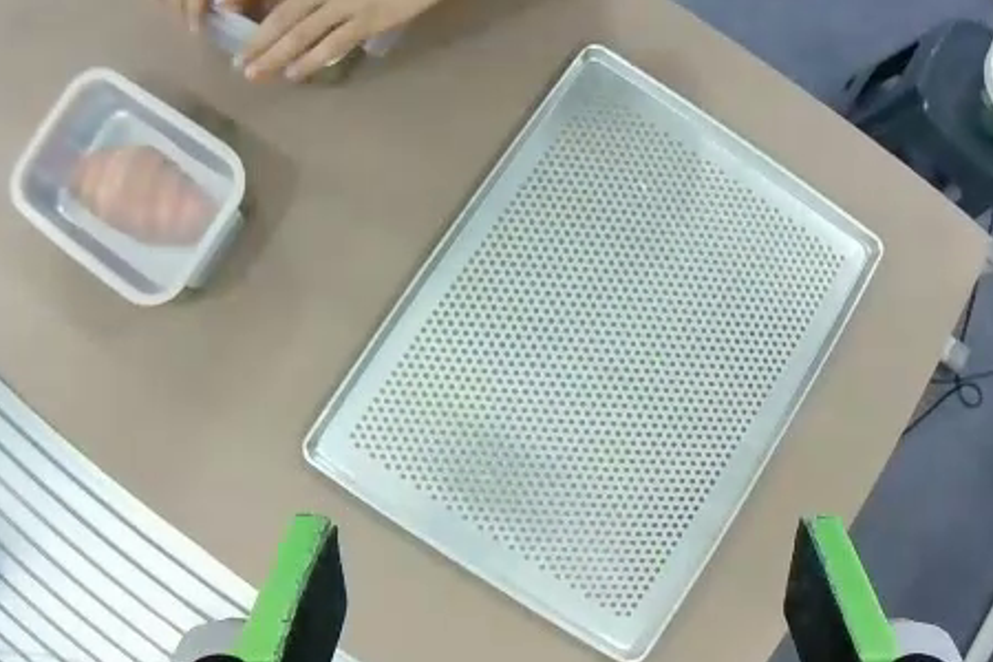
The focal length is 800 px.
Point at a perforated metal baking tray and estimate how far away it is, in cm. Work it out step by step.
Location: (568, 407)
Edges: (463, 565), (745, 142)
Apparent size = sqrt((745 - 463)**2 + (565 - 142)**2) = 508 px
True size ~ 40.7 cm
Depth = focal length * true size / apparent size = 800 * 40.7 / 508 = 64.1 cm
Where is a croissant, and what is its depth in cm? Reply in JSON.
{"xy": [135, 190], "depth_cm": 54.9}
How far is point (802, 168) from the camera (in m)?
0.655
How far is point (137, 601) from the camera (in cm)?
67.1
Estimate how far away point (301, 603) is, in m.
0.110
